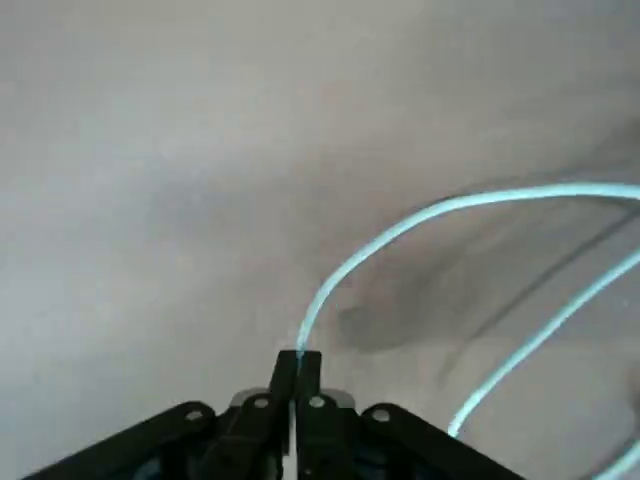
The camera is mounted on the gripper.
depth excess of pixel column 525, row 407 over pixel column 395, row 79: 4 centimetres
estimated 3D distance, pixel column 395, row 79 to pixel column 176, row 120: 9 centimetres
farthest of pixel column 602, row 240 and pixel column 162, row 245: pixel column 162, row 245
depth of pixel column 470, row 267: 16 centimetres
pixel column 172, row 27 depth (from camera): 15 centimetres
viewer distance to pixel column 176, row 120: 16 centimetres
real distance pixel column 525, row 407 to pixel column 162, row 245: 18 centimetres
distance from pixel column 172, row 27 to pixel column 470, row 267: 15 centimetres
